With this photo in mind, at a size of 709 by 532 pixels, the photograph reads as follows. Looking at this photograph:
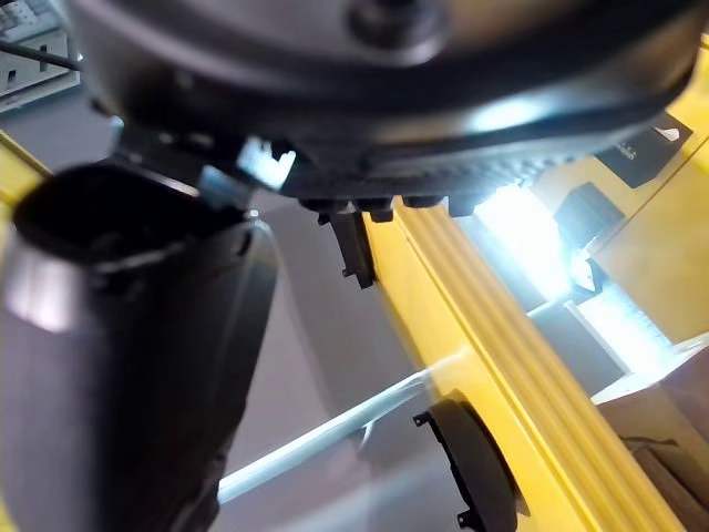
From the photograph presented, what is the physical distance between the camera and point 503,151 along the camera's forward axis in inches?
2.19

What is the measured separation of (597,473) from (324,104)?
0.229 m

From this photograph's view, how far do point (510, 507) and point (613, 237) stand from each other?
30.00 inches

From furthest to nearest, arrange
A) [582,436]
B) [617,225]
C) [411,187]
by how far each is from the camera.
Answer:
1. [617,225]
2. [582,436]
3. [411,187]

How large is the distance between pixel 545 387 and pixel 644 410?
39.8cm

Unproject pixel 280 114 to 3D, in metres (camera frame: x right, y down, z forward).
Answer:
(-0.012, -0.023, 0.049)

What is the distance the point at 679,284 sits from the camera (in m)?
0.679

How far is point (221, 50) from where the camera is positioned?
0.141 ft

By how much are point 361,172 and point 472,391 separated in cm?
24.6

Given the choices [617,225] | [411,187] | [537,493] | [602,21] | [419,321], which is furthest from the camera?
[617,225]

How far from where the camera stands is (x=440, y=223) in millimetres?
236

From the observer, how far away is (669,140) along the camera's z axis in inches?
22.55

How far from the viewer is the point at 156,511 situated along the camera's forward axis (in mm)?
58

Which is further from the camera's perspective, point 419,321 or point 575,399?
point 419,321

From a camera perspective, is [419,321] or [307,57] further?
[419,321]

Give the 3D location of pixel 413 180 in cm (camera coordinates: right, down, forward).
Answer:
(1.0, -1.8, 6.6)

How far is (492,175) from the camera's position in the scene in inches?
2.59

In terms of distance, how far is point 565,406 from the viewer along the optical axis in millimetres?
189

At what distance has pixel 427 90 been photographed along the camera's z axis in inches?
1.82

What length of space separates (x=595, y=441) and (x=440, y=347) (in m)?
0.128

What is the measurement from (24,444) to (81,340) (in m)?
0.025

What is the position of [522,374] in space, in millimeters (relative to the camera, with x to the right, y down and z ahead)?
(93, 58, 195)

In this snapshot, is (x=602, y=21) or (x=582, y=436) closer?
(x=602, y=21)
